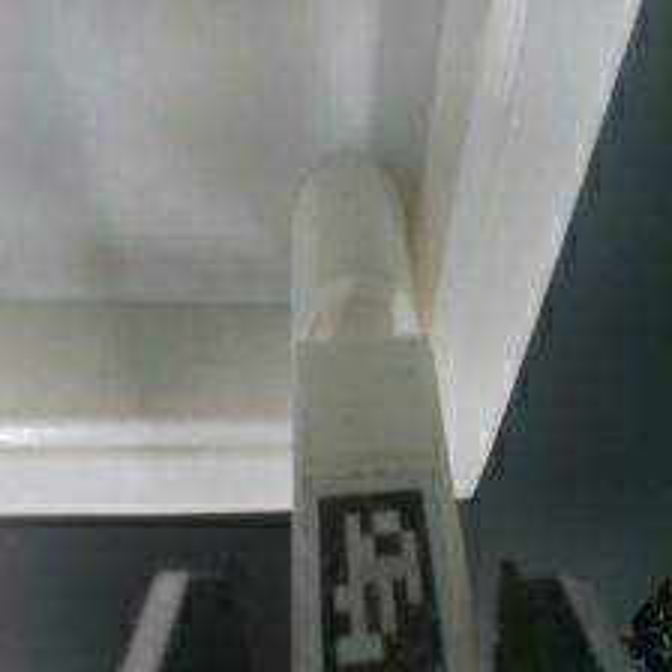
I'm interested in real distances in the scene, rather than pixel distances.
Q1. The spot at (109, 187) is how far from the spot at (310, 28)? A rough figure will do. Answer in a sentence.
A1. It's about 6 cm.

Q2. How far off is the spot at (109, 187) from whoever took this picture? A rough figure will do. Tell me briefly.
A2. 13 cm or so.

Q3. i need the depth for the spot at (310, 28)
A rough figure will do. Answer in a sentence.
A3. I'd say 12 cm.

